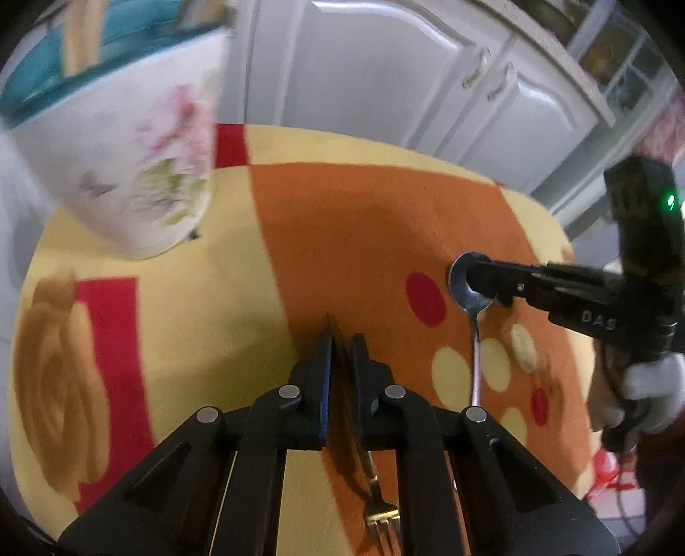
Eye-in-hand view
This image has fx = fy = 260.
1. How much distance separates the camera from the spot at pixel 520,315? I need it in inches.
7.0 in
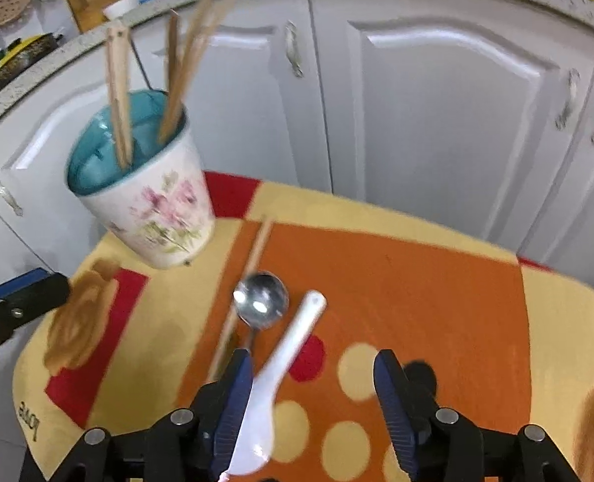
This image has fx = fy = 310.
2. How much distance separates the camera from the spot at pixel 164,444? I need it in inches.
2.3 in
